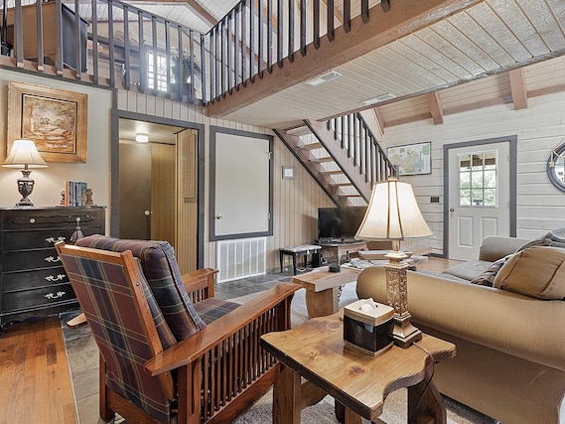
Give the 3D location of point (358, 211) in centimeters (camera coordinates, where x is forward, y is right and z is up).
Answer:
(527, 127, 2)

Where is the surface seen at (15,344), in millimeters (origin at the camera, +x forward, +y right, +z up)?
(2506, -2140, -1057)

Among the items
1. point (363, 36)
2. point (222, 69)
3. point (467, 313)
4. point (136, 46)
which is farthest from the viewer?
point (136, 46)

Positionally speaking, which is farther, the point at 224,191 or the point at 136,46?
the point at 136,46

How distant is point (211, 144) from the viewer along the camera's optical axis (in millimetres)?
4321

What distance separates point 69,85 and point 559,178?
6314 millimetres

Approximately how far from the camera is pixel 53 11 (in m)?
3.20

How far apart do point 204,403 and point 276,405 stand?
302mm

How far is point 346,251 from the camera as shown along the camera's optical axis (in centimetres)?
516

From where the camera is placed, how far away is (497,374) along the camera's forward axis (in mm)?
1497

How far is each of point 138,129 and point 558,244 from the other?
490 centimetres

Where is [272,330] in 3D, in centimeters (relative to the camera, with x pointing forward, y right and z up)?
(174, -6, -65)

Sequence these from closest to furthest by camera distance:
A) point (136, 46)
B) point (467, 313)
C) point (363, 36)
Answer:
point (467, 313) → point (363, 36) → point (136, 46)

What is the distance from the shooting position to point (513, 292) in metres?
1.46

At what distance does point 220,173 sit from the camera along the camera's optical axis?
4.41 metres

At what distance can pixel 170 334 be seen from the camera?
3.95 feet

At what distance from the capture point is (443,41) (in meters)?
2.34

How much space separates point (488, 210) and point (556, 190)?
3.01ft

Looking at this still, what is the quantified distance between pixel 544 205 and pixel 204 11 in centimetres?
628

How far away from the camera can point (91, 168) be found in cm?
341

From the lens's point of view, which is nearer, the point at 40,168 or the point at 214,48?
the point at 40,168

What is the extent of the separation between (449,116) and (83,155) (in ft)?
18.8

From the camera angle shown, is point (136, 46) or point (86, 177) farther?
point (136, 46)
